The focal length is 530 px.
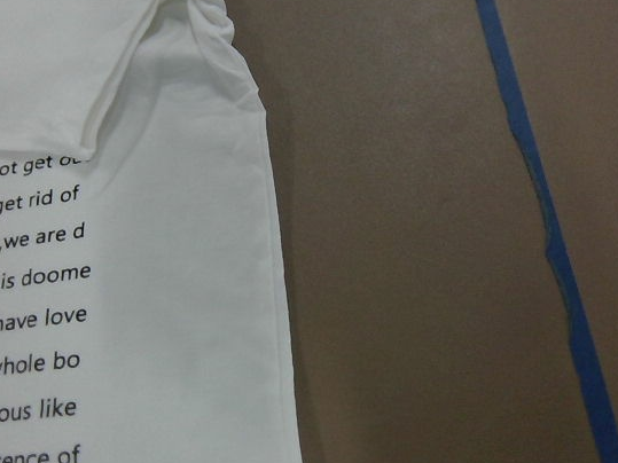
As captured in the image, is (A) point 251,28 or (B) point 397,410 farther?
(A) point 251,28

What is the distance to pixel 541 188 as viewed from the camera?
0.818 feet

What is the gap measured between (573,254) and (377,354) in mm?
98

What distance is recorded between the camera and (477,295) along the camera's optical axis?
0.783ft

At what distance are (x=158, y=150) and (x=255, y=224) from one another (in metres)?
0.072

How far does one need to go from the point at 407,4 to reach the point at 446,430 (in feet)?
0.724

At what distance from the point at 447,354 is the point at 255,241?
0.105 meters

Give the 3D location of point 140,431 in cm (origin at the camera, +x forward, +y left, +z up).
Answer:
(24.0, 7.8, -9.2)

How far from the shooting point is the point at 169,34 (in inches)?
12.08

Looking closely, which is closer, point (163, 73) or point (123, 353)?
point (123, 353)

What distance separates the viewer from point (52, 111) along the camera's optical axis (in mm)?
298

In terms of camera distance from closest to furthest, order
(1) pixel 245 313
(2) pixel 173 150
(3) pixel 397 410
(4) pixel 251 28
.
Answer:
(3) pixel 397 410
(1) pixel 245 313
(2) pixel 173 150
(4) pixel 251 28

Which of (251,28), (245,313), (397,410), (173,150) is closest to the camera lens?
(397,410)

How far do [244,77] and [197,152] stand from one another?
4.8cm

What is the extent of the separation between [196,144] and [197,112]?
19 mm

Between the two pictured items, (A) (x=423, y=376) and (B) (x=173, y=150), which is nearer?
(A) (x=423, y=376)

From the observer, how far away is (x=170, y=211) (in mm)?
276

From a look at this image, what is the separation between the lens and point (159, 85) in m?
0.300

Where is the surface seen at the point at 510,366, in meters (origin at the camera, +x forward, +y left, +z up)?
(0.227, -0.086, -0.058)

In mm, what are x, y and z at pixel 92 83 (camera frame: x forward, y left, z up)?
(300, 122, 84)

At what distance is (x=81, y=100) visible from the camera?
11.69 inches

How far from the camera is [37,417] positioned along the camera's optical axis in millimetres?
250

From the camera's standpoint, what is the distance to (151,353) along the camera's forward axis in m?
0.252
